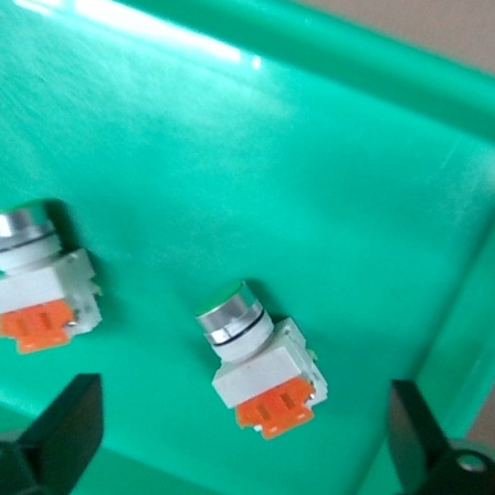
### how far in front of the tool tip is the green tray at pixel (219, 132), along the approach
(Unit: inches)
2.3

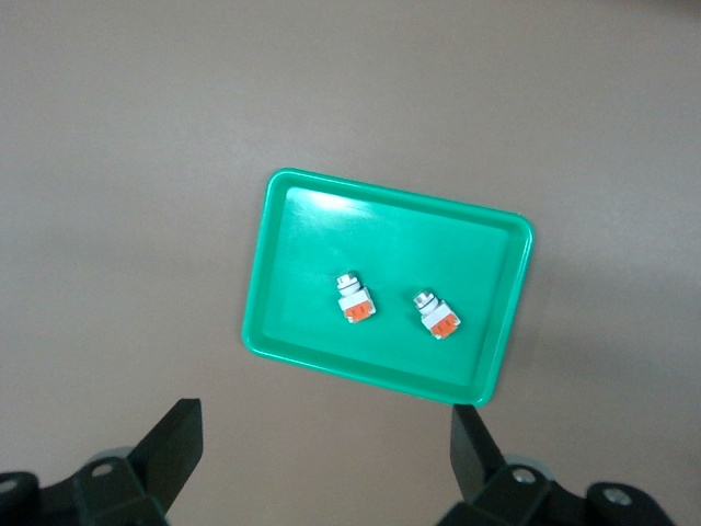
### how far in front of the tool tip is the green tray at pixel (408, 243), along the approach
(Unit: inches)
15.6

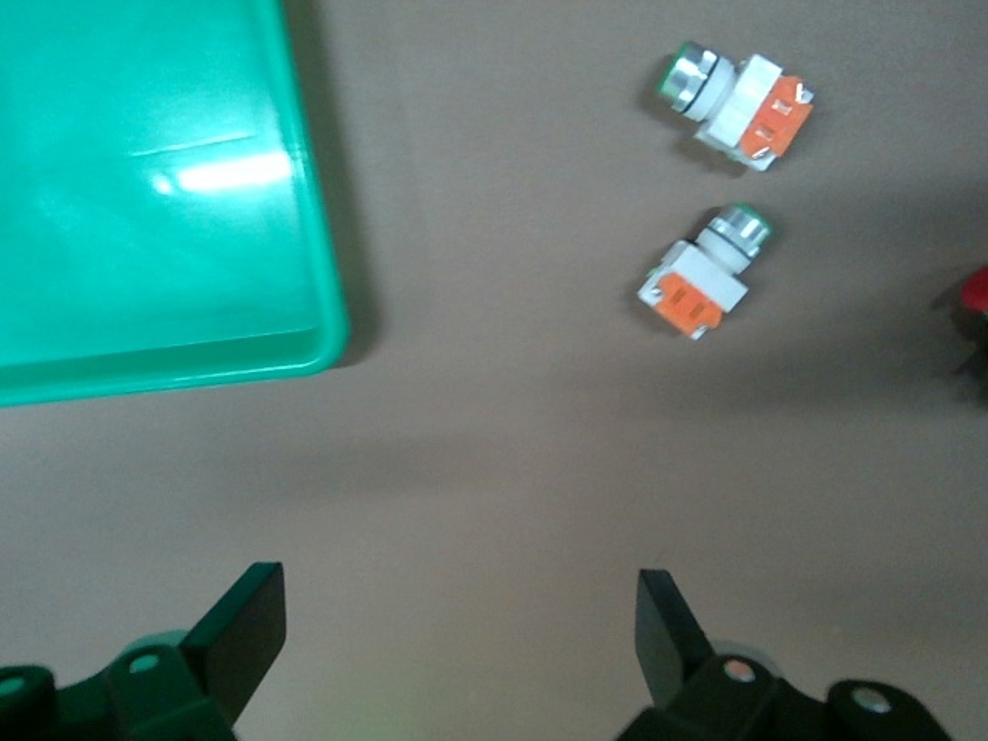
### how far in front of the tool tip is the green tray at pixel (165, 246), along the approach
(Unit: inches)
7.1

